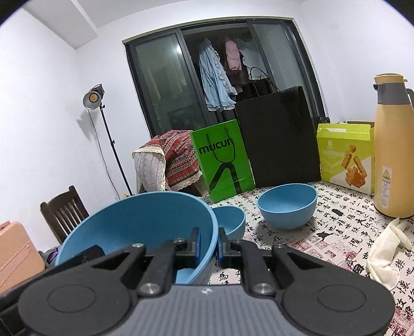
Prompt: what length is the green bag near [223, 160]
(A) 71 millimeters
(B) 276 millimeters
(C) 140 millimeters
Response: (B)

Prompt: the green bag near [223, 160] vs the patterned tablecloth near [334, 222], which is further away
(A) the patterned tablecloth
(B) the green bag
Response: (B)

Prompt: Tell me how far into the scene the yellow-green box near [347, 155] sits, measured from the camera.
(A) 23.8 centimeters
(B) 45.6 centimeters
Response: (B)

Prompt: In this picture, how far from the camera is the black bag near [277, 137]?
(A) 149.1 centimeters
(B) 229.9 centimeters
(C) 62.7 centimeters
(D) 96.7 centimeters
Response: (C)

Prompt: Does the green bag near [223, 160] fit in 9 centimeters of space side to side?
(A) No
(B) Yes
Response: (A)

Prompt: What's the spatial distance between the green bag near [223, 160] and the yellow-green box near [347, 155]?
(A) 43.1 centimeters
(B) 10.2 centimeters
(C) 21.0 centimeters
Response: (A)

